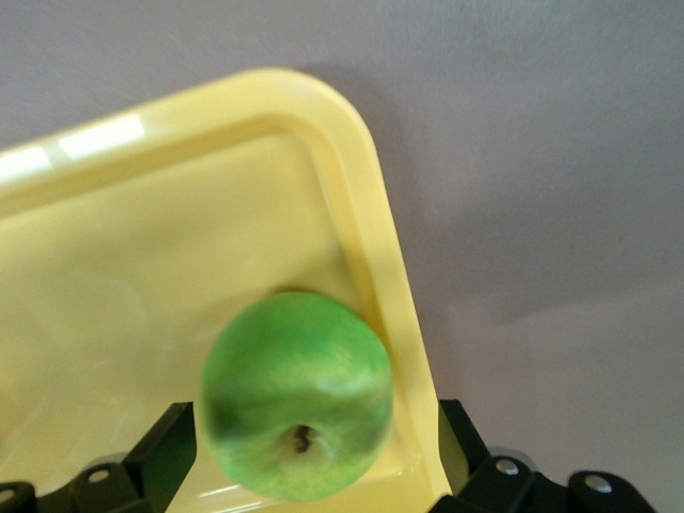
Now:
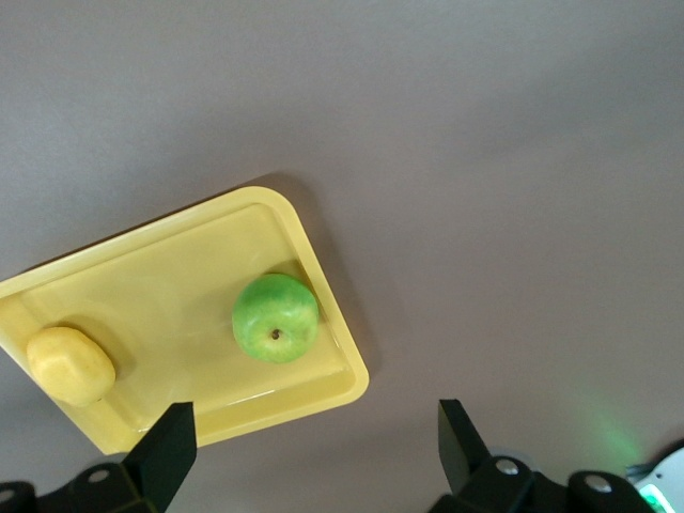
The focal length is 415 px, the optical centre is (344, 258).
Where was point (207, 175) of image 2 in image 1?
[167, 55]
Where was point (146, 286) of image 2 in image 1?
[24, 302]
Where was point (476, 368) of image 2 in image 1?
[631, 478]
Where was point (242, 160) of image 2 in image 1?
[250, 24]
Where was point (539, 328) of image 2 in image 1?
out of view
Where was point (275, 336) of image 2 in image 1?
[300, 444]
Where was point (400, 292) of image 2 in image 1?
[534, 341]
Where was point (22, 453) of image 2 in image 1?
out of view
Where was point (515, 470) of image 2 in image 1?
on the gripper
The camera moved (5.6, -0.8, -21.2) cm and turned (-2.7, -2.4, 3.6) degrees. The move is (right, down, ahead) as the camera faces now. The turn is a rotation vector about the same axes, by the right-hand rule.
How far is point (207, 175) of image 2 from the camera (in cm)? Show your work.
Match in image 1: (167, 55)
Lens distortion: small
Corrected for the turn = (167, 55) rotated by (2.7, 2.4, -3.6) degrees = (170, 45)
Disparity in y = 45 - 175 = -130 px
Pixels from centre = 45 - 258 = -213 px
Depth = (focal length * move down - pixels from centre * move ahead) / disparity = (415 * (-0.8) - (-213) * (-21.2)) / (-130) = (-332 - 4515.6) / (-130) = -4847.6 / (-130) = 37.3 cm
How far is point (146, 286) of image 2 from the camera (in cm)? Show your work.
Match in image 1: (24, 302)
Lens distortion: small
Corrected for the turn = (24, 302) rotated by (2.7, 2.4, -3.6) degrees = (55, 300)
Disparity in x = 55 - 146 = -91 px
Pixels from centre = 55 - 344 = -289 px
Depth = (focal length * move right - pixels from centre * move ahead) / disparity = (415 * 5.6 - (-289) * (-21.2)) / (-91) = (2324 - 6126.8) / (-91) = -3802.8 / (-91) = 41.8 cm
